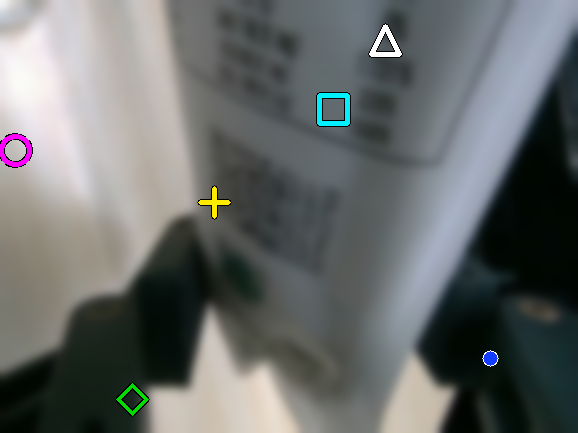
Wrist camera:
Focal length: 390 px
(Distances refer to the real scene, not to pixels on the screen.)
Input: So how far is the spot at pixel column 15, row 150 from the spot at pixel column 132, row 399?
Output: 12.4 cm
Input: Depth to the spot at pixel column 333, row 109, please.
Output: 4.7 cm
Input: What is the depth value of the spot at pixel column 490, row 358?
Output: 7.4 cm
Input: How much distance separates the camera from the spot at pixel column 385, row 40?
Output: 4.0 cm
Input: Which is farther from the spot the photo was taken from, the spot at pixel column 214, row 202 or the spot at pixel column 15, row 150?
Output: the spot at pixel column 15, row 150
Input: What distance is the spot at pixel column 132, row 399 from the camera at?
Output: 4.8 cm
